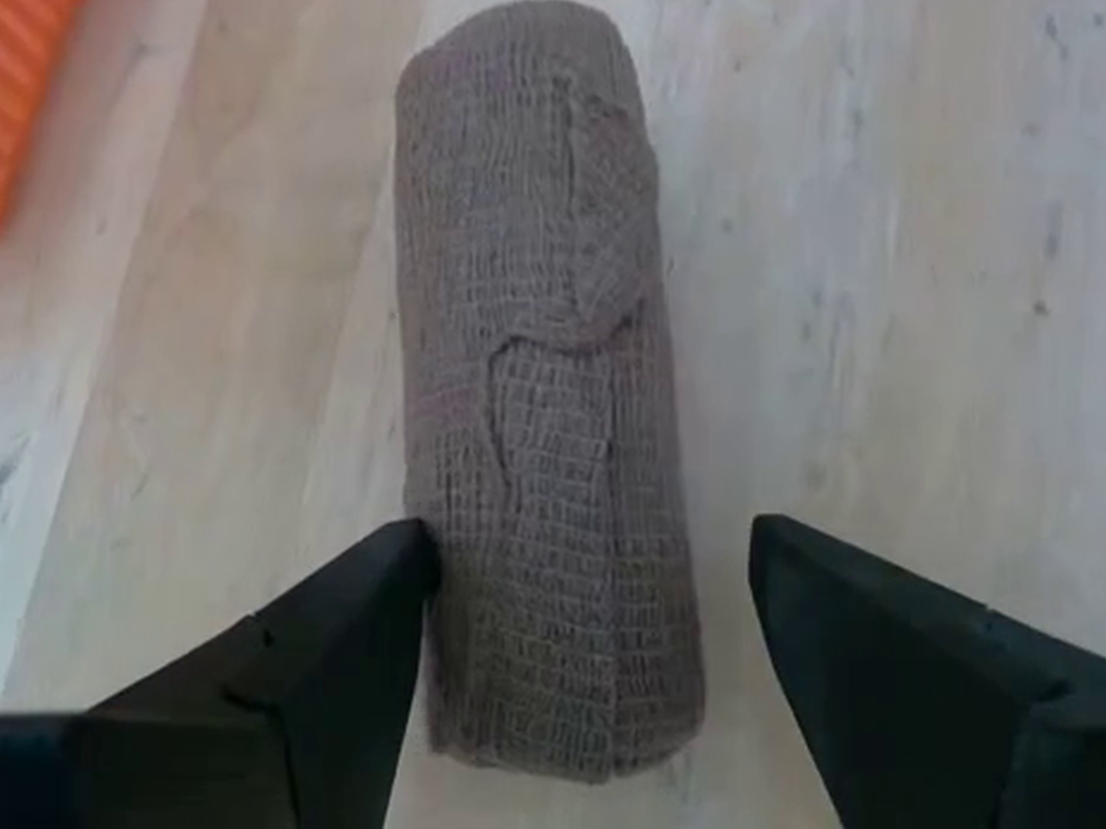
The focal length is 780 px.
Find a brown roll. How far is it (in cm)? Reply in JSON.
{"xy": [538, 349], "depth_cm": 10.6}
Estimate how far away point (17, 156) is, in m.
0.158
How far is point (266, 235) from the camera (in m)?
0.152
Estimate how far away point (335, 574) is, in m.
0.085
